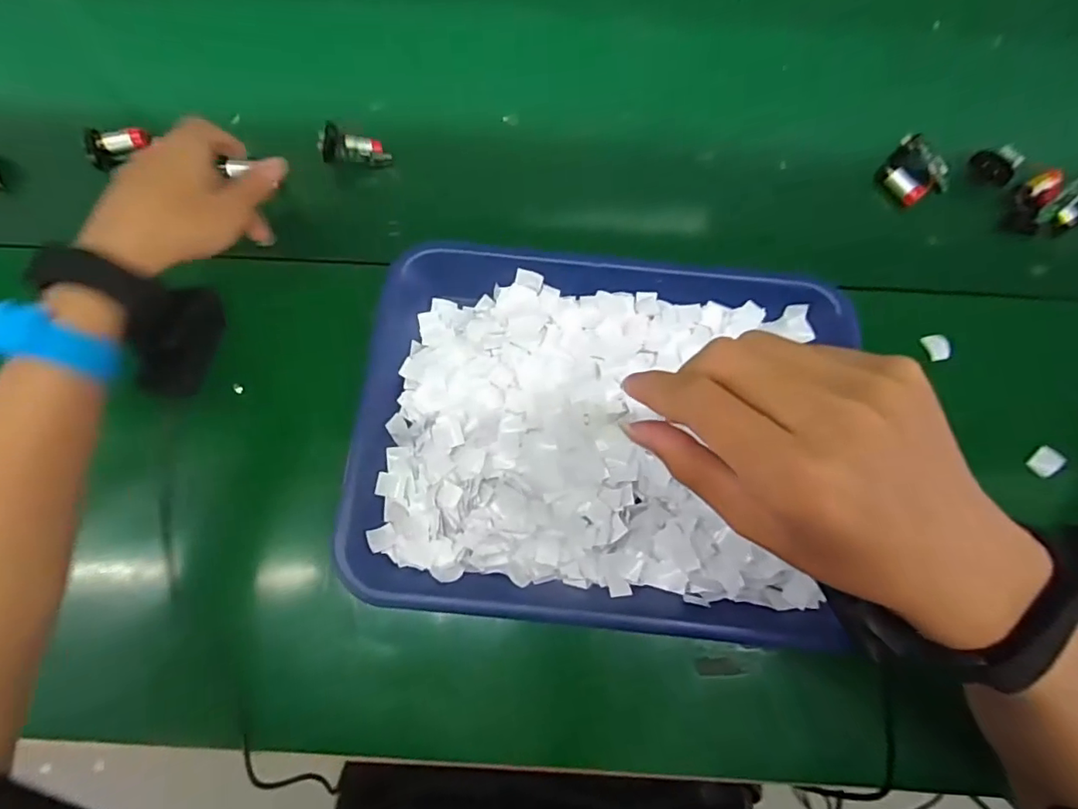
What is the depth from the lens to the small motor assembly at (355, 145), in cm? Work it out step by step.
Edge pixels: (319, 134), (392, 163)
True size across the line of sight ≈ 6.3 cm
Size in pixels = √((392 - 319)² + (163 - 134)²) = 79 px
Focal length ≈ 540 px
Distance from the camera = focal length × true size / size in pixels = 540 × 6.3 / 79 = 43.1 cm
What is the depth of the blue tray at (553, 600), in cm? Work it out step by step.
Edge pixels: (369, 341), (859, 341)
True size across the line of sight ≈ 33.7 cm
Size in pixels = 859 - 369 = 490 px
Distance from the camera = focal length × true size / size in pixels = 540 × 33.7 / 490 = 37.1 cm
